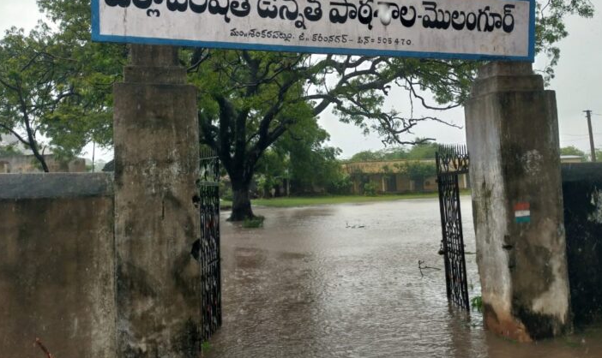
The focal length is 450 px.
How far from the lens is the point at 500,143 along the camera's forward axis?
16.8ft

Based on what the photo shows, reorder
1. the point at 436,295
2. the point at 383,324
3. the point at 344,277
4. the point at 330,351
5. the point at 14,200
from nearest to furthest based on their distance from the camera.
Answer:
the point at 14,200 → the point at 330,351 → the point at 383,324 → the point at 436,295 → the point at 344,277

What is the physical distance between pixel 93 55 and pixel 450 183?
10679mm

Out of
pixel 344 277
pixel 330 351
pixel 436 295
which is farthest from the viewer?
pixel 344 277

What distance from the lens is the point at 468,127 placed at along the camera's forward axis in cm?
582

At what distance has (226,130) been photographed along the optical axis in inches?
863

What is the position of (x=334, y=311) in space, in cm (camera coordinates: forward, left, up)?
(659, -50, -195)

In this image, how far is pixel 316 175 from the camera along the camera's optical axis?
35911 mm

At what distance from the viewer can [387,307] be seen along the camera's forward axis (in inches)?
265

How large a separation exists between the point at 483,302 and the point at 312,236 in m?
10.7

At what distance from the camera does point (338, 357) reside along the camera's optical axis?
4.78 meters

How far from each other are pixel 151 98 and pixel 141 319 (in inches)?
78.0

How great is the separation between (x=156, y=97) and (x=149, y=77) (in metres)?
0.21

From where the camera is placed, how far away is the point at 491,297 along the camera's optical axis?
5373mm

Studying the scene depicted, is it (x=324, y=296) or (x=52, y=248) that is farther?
(x=324, y=296)

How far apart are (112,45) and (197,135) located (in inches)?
324

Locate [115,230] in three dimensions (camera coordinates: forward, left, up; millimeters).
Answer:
(4047, 1651, -464)

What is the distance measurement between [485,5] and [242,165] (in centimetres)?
1815

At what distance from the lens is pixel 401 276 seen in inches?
351

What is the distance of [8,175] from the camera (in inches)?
158

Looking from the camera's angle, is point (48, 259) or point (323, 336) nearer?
point (48, 259)

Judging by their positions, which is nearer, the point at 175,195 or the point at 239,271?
the point at 175,195

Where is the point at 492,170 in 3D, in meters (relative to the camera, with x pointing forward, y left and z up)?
(5.29, -2.25, 0.09)
